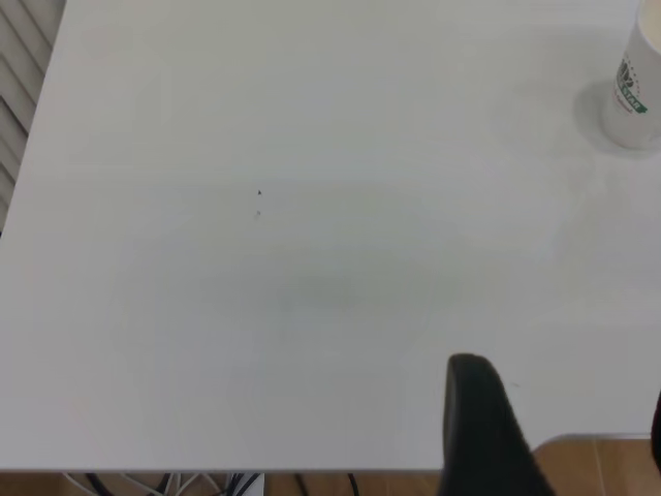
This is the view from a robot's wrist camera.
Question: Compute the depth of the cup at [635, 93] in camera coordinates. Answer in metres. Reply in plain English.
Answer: Roughly 0.515 metres from the viewpoint.

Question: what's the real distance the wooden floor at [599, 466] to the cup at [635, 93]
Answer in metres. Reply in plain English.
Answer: The distance is about 0.918 metres.

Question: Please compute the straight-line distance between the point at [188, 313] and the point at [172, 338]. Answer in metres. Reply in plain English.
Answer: About 0.023 metres apart.

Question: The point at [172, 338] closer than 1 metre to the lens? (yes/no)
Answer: Yes.

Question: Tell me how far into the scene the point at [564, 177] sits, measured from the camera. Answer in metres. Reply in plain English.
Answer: Somewhere near 0.559 metres.

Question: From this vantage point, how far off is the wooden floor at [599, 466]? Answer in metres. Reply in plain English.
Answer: 1.217 metres from the camera.

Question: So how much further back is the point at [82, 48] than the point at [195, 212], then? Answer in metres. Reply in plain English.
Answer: Close to 0.087 metres.

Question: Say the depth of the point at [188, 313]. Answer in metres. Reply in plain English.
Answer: It's about 0.501 metres away.

